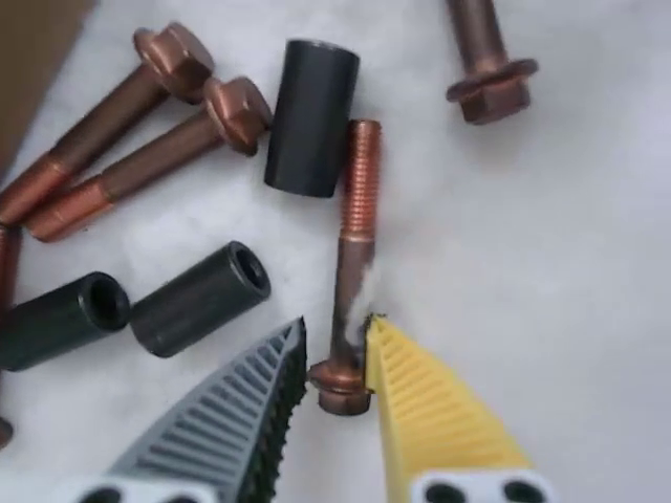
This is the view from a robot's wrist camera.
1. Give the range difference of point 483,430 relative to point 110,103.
-1.7 in
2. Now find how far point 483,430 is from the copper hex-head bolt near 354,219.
2.5 in
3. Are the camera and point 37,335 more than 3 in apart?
Yes
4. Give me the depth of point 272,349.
4.5 in
